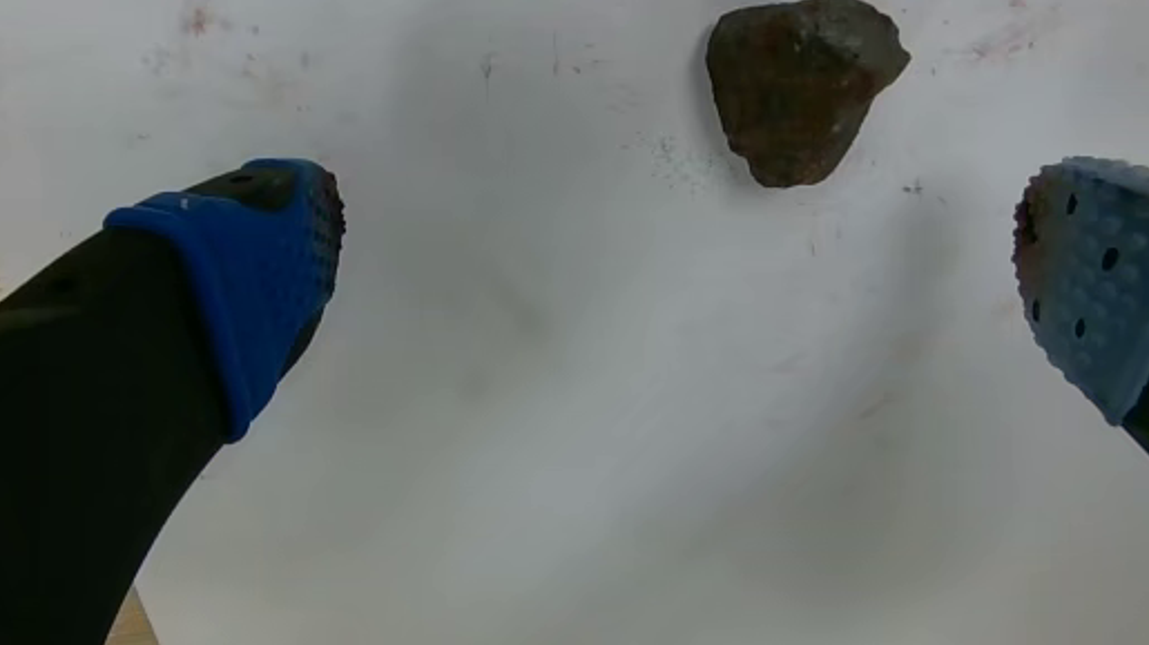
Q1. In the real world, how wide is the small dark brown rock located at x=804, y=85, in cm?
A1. 2.5

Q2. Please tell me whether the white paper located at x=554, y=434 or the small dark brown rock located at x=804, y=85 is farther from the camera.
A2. white paper

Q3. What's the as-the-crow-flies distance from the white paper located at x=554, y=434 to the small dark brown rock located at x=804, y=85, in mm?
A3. 77

